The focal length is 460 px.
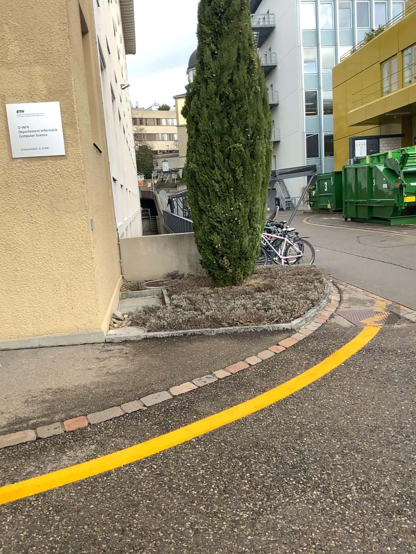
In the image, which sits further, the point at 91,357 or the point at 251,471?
the point at 91,357

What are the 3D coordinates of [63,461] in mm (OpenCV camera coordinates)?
(-856, 1130, 2734)

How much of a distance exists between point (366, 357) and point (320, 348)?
1.46 ft

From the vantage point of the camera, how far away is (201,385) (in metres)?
3.78

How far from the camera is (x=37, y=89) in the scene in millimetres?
4449

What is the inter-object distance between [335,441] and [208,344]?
2.05 metres

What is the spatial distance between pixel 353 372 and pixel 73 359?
254cm

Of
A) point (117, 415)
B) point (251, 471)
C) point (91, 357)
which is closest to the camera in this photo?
point (251, 471)

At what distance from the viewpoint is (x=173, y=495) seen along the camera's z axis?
2396 millimetres

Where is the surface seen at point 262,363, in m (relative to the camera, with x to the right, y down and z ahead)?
(0.50, 0.84, 4.18)

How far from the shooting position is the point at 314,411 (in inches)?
128

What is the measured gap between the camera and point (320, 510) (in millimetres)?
2252

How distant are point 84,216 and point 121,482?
9.52ft

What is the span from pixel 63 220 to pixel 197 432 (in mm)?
2664

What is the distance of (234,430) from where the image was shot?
3.04 meters

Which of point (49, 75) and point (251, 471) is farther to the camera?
point (49, 75)

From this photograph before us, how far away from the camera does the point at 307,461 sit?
8.73ft

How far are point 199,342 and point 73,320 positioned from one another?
4.38ft

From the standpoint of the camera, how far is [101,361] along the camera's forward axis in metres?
4.30

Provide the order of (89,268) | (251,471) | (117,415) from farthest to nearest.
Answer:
(89,268) → (117,415) → (251,471)

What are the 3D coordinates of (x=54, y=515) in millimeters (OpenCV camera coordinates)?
(-757, 1211, 2281)

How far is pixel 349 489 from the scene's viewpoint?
2.40m
